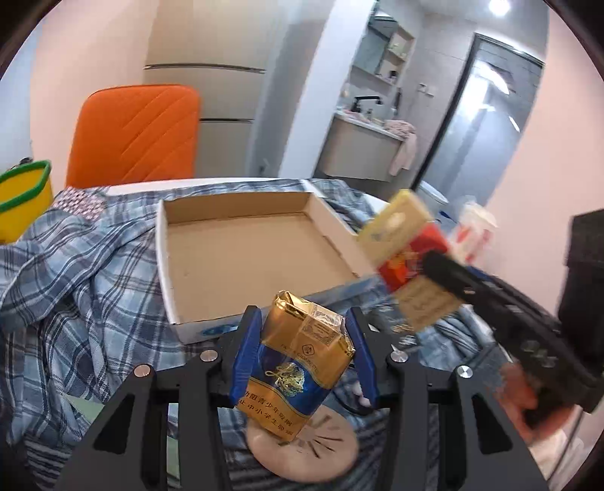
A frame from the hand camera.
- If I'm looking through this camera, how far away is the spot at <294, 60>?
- 39 in
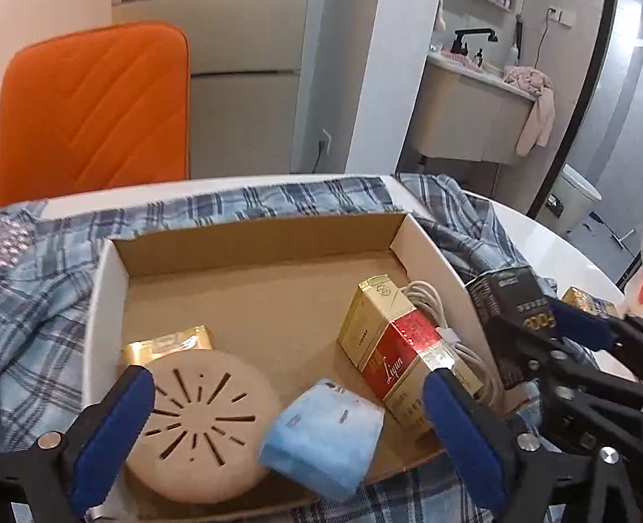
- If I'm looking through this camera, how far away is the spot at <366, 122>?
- 45 in
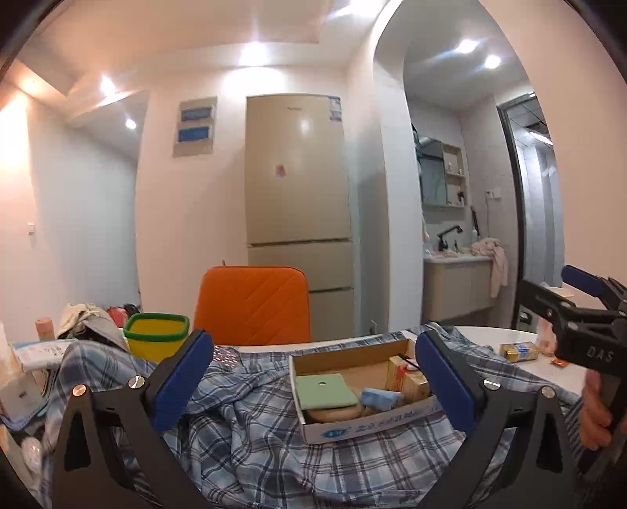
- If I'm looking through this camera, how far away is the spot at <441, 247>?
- 72 in
